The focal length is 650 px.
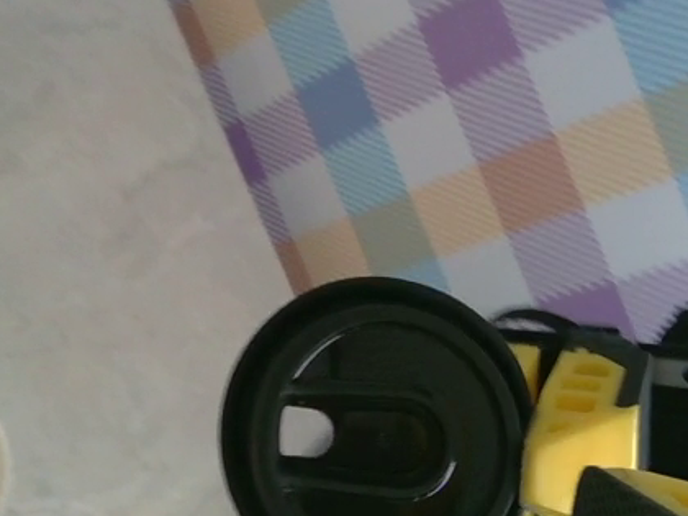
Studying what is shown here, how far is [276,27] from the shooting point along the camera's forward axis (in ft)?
2.67

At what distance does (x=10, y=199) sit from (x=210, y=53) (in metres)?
0.44

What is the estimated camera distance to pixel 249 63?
2.754 ft

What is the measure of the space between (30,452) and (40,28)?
0.39 metres

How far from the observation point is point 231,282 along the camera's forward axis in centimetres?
71.4

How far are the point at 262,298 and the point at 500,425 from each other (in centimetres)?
59.2

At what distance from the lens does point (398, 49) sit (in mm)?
764

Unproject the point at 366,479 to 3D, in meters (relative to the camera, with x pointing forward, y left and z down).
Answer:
(0.170, -0.006, 0.058)

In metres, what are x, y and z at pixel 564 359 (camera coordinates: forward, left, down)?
(0.218, -0.071, 0.033)

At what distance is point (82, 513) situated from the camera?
1.538 feet

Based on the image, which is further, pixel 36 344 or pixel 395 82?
pixel 395 82

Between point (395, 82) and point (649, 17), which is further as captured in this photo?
point (395, 82)

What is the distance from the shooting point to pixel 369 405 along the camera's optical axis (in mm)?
177

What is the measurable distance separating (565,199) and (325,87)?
0.31 meters

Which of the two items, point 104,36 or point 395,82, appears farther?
point 395,82

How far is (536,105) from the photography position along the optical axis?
0.72m

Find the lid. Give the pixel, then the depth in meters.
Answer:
[374, 428], 0.177 meters

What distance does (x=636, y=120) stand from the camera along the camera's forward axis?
2.274 ft
